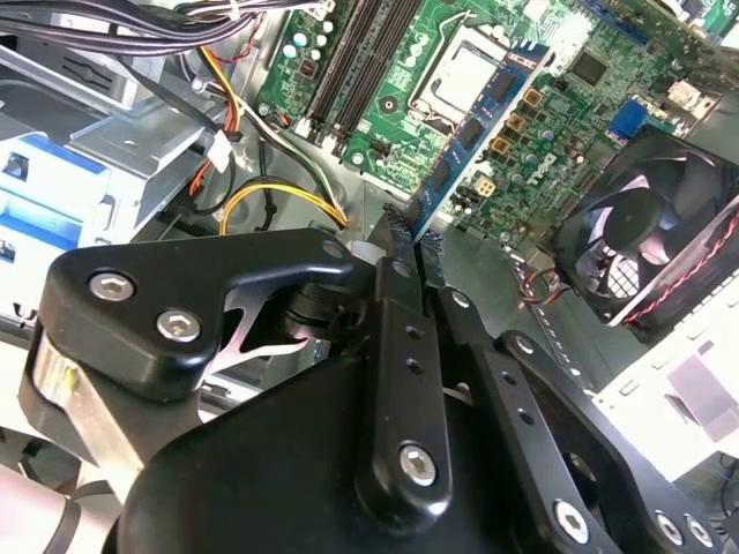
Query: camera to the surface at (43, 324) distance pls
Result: About 72 mm.
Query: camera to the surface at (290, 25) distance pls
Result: About 282 mm.
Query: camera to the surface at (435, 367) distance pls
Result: About 87 mm.
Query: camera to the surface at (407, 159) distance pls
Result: About 330 mm.
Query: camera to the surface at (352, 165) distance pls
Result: About 333 mm.
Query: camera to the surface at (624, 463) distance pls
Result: About 86 mm.
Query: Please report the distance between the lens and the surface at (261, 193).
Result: About 353 mm.
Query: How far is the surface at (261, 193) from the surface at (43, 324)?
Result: About 292 mm.
